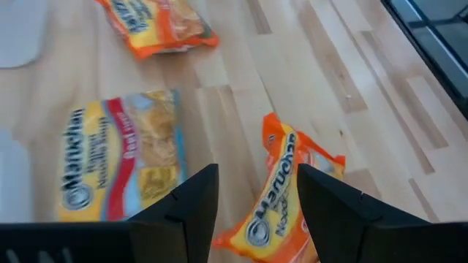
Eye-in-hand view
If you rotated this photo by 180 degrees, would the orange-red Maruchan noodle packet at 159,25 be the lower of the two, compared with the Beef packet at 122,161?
yes
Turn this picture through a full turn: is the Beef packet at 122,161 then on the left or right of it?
left
